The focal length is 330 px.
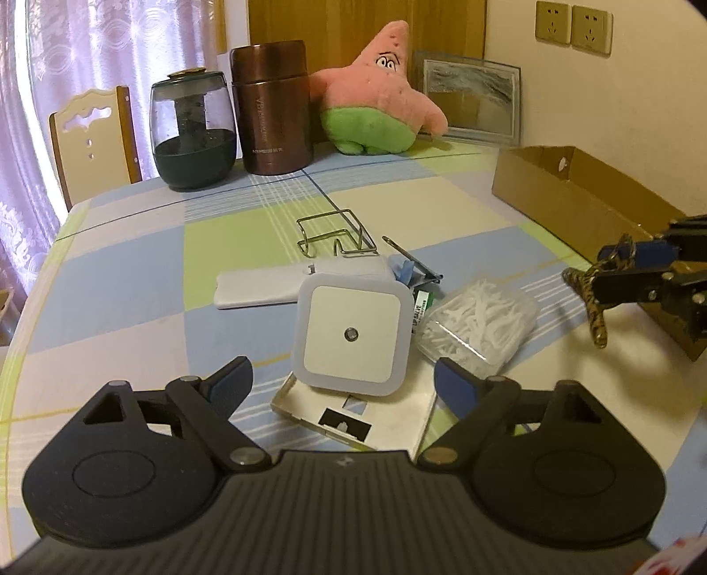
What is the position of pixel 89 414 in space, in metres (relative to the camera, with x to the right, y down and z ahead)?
(-0.069, 0.036, 0.064)

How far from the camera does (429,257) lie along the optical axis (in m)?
0.292

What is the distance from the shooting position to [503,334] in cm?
18.3

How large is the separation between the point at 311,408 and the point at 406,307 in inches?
3.16

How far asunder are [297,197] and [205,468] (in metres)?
0.364

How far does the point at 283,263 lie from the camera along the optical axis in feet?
0.947

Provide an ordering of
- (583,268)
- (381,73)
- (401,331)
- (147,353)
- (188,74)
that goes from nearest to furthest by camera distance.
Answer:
(401,331), (147,353), (583,268), (188,74), (381,73)

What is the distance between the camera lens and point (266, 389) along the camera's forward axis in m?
0.191

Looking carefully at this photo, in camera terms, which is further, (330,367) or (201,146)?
(201,146)

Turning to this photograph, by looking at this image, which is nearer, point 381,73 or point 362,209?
point 362,209

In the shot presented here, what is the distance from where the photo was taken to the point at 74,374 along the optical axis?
0.598 ft

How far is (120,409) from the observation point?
2.95 inches

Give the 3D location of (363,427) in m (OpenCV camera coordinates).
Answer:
(0.011, 0.082, 0.172)

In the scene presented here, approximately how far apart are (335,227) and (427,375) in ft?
0.620

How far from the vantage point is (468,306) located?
0.191 meters

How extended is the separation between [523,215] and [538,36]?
1.389ft

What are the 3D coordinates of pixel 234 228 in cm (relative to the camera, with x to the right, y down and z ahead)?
(-11.7, -5.6, 33.7)

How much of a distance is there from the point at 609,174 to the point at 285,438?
0.557 m

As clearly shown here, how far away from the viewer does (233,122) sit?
0.426 meters

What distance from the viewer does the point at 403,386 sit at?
193 mm

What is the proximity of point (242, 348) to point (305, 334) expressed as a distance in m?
0.062

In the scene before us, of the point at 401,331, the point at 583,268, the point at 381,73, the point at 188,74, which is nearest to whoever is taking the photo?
the point at 401,331
